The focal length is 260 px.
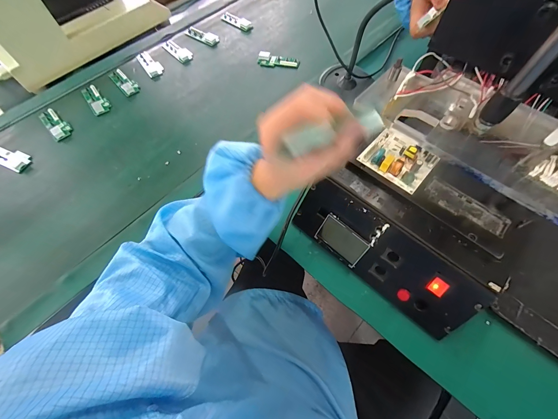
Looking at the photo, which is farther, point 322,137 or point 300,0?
point 300,0

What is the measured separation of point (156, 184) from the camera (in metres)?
0.485

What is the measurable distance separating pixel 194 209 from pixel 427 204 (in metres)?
0.298

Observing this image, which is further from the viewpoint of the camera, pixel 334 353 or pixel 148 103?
pixel 148 103

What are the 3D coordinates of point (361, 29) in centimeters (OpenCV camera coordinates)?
(14.4, -31.5, 46.0)

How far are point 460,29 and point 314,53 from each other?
17.44 inches

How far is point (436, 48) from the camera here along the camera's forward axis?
298mm

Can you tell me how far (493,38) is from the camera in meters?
0.256

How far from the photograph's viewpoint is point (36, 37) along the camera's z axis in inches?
22.73

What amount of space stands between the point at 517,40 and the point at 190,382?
424 mm

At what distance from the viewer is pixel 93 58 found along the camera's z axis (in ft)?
2.434

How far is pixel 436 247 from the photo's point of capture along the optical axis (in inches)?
12.97

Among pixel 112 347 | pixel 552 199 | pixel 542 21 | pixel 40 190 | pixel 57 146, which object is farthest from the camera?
pixel 57 146

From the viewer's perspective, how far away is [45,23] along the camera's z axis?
1.983ft

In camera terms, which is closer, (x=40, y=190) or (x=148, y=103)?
(x=40, y=190)

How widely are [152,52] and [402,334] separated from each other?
822 millimetres

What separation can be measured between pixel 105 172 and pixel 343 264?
17.92 inches

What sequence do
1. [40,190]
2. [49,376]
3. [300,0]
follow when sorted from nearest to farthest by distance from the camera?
[49,376], [40,190], [300,0]

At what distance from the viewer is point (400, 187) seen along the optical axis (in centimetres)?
35.5

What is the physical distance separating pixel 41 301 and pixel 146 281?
23.2 centimetres

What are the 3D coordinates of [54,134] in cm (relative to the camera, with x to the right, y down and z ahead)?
(-44.7, -15.0, 52.1)

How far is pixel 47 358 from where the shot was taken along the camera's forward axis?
0.601ft

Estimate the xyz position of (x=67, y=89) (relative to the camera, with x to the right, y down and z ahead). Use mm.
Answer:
(-491, -278, 609)
